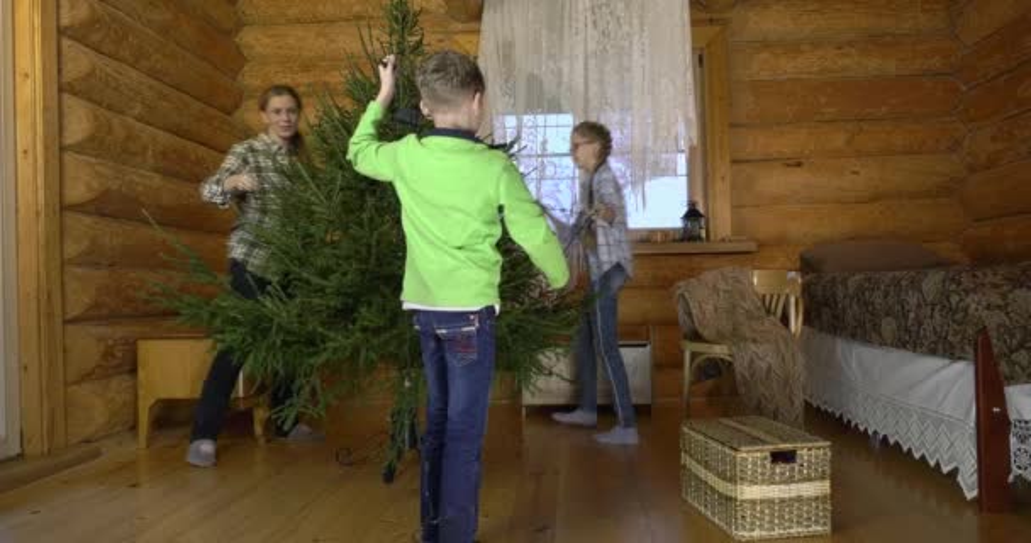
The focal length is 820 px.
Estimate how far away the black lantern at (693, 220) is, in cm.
489.5
